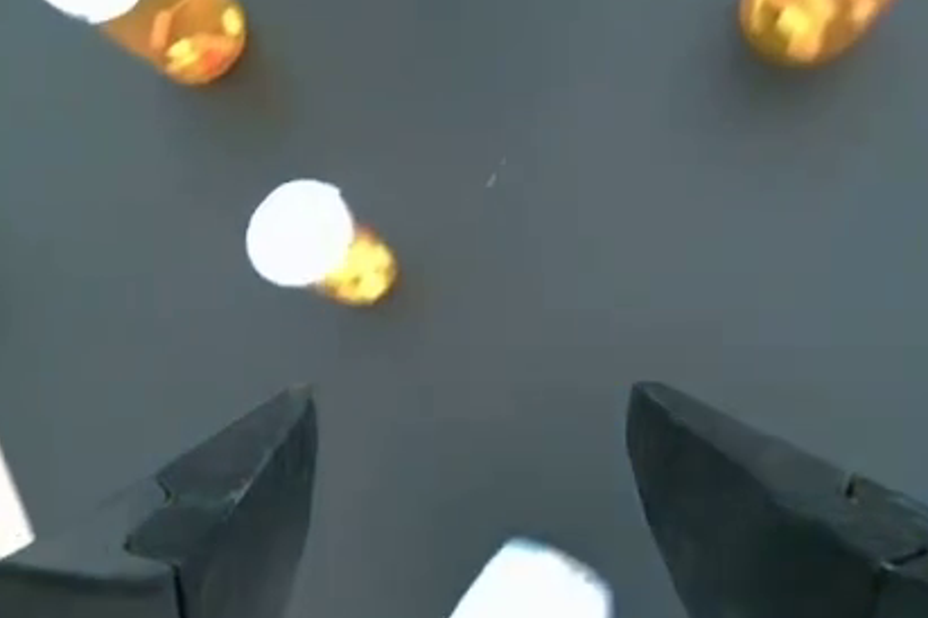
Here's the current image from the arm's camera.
Operator: how much distance between gripper fingers and the white cap seen at (x=299, y=228)
Answer in inches. Just the number.
Robot: 3.9
